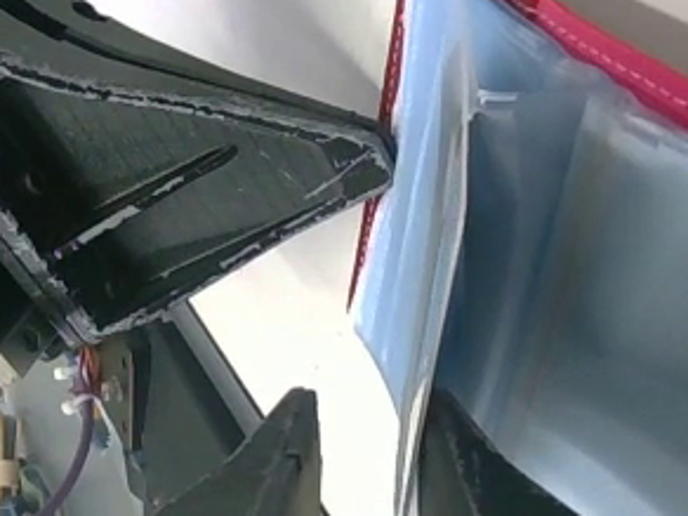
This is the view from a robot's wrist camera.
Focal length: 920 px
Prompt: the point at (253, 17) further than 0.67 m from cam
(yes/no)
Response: no

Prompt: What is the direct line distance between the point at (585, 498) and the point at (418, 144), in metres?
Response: 0.081 m

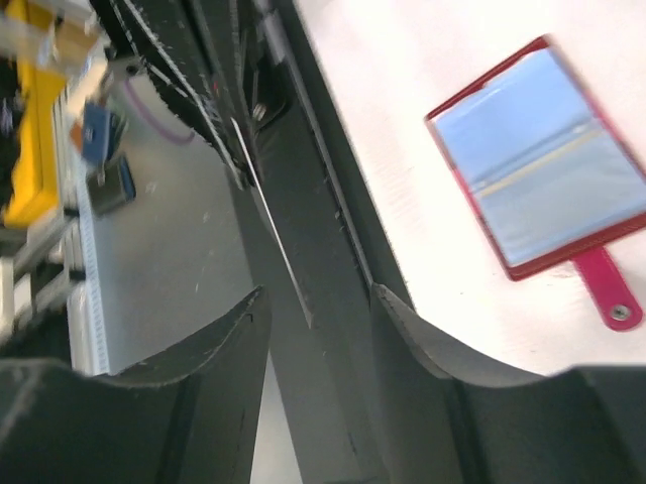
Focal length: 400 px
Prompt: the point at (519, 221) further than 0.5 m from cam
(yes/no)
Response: no

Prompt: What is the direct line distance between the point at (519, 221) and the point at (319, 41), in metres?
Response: 0.289 m

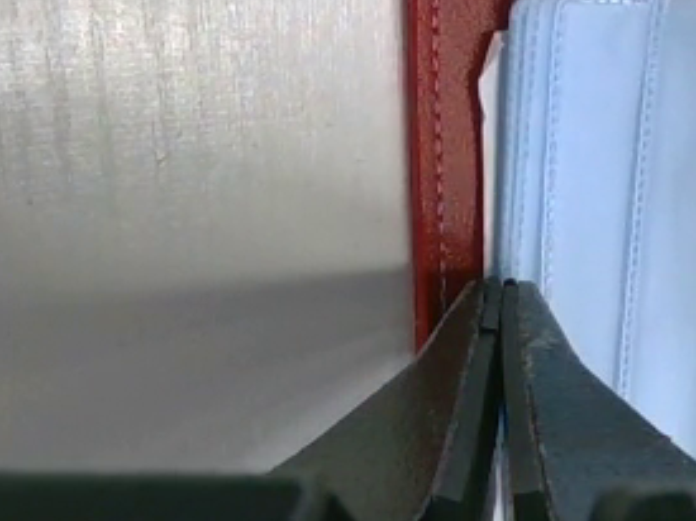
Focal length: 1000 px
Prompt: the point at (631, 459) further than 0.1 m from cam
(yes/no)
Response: no

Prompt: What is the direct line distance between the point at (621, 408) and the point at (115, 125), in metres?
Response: 0.063 m

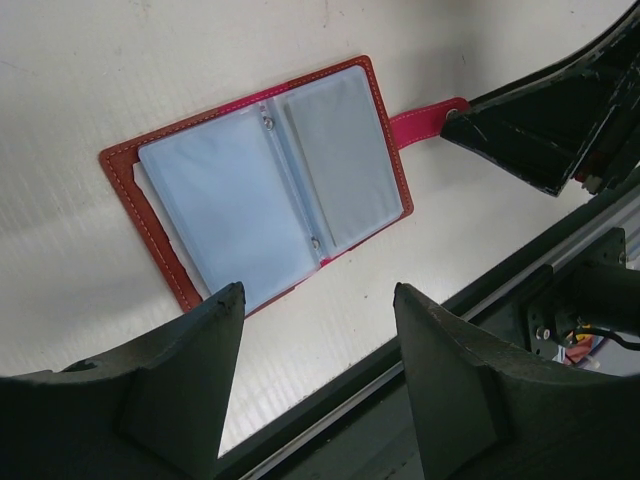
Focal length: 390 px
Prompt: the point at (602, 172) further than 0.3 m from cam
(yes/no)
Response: no

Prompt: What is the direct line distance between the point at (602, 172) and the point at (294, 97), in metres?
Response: 0.169 m

